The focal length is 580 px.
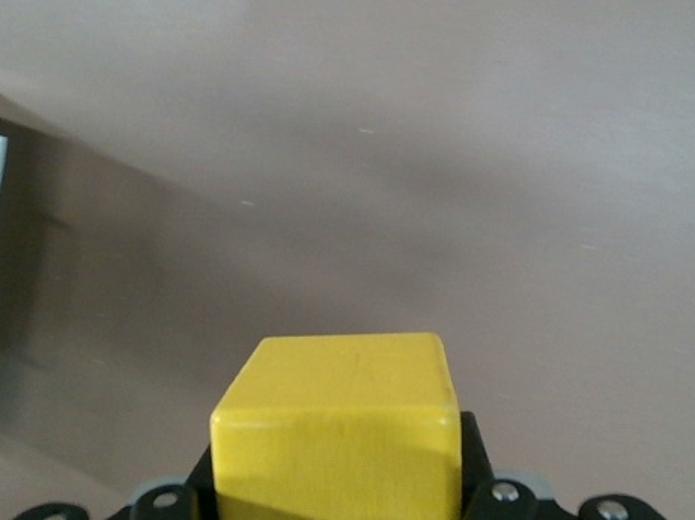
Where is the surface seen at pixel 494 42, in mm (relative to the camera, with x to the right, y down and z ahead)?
(120, -179, 461)

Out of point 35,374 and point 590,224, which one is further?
point 35,374

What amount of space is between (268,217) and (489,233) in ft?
0.679

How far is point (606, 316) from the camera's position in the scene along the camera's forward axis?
47.4 centimetres

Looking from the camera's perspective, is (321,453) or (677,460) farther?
(677,460)

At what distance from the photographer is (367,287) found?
53.8 cm

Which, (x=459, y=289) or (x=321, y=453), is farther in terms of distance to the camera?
(x=459, y=289)

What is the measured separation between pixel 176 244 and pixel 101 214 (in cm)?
9.2

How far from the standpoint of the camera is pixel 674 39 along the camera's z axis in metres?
0.418

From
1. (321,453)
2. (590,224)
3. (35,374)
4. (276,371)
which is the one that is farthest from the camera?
(35,374)

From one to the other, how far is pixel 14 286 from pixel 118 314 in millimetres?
137

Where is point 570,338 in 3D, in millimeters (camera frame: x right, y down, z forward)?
(190, 67, 487)

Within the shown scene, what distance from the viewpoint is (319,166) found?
53.0 cm

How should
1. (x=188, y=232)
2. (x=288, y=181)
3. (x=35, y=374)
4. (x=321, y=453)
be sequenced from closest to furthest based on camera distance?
(x=321, y=453) → (x=288, y=181) → (x=188, y=232) → (x=35, y=374)

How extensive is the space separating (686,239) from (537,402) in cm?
18.5

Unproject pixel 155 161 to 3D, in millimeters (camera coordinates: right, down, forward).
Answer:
(-189, -98, 584)

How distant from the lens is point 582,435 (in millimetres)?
500

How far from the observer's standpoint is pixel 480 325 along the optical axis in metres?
0.510

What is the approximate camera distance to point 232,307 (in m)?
0.588

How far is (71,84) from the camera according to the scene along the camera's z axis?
599mm

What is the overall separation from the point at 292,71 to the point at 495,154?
197 mm

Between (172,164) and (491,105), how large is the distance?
312 millimetres

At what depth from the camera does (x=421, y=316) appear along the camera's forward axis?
1.728 ft
